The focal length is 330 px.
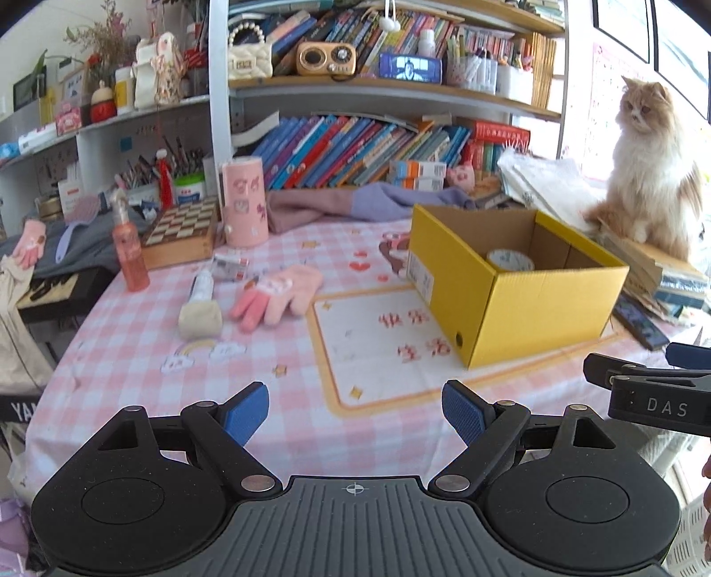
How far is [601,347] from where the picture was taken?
1.214 ft

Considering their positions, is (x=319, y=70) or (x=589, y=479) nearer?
(x=589, y=479)

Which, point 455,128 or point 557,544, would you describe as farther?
point 455,128

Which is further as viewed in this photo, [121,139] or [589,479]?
[121,139]

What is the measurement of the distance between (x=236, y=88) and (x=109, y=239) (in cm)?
42.7

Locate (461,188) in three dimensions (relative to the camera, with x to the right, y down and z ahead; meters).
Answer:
(0.268, -0.303, 0.788)

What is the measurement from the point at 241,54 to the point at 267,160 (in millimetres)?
281

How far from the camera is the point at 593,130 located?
3.404 ft

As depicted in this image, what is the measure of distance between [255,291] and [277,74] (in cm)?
55.5

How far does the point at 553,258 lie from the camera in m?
0.466

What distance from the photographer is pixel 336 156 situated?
0.772m

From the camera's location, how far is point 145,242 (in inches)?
20.17

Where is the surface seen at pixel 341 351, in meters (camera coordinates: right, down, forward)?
(-0.017, 0.050, 0.363)

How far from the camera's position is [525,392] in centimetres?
31.3

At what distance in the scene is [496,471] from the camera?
0.066 m

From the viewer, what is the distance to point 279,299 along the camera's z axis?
406 mm

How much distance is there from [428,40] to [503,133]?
0.375 metres
